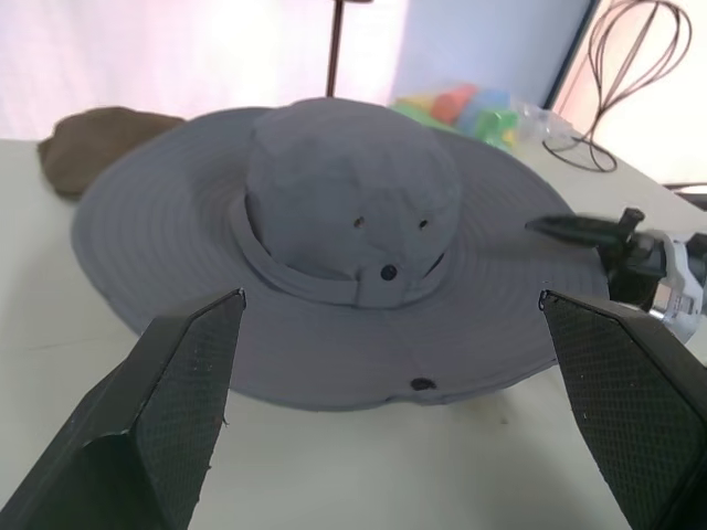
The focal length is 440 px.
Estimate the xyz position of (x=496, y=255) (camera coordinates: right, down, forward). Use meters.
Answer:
(0.103, -0.008, 0.313)

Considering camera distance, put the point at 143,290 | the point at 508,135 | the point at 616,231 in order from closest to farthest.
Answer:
1. the point at 143,290
2. the point at 616,231
3. the point at 508,135

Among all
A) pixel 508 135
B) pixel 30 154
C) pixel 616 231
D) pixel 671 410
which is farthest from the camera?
pixel 508 135

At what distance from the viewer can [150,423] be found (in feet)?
0.199

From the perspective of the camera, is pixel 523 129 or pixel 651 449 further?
pixel 523 129

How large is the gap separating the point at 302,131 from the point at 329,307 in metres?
0.102

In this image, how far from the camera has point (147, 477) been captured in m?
0.060

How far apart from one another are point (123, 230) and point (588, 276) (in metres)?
0.302

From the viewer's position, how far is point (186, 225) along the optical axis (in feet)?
0.870

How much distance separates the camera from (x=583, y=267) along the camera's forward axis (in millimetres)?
309

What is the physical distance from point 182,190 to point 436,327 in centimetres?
18.4

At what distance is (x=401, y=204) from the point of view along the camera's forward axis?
0.785 feet

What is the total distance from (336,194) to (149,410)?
7.31 inches

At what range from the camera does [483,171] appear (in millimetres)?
363

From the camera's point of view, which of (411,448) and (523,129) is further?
(523,129)

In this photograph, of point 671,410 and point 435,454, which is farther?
point 435,454

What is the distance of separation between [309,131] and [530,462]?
0.239 metres

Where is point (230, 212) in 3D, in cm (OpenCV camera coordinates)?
(-7.9, -3.5, 28.0)

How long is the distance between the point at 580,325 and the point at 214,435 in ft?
0.250

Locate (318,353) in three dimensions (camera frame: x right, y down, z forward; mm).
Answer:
(-18, 45, 226)

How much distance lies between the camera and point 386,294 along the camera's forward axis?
0.262 metres

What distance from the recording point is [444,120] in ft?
2.268

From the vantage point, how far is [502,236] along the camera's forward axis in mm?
324
